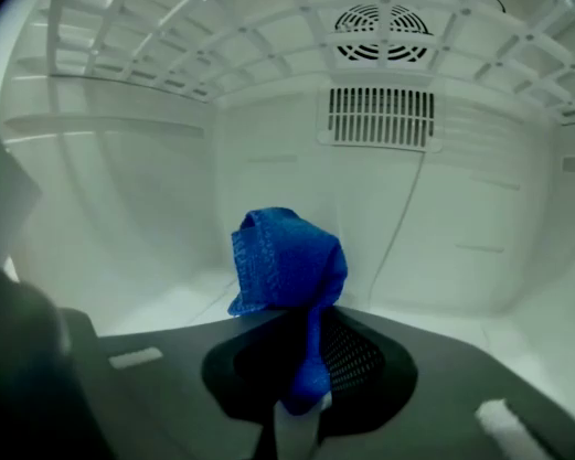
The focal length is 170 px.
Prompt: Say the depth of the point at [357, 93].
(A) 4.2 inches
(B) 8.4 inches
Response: A

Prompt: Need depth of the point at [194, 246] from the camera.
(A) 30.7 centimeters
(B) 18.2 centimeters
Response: B

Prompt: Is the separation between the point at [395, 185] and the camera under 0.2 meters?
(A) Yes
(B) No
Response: A

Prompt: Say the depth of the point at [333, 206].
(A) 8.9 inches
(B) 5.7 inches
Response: B

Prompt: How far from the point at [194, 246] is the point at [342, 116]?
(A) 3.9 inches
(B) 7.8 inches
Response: B

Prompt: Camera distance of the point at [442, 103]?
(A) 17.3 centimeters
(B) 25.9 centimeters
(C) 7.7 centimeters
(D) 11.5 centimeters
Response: C

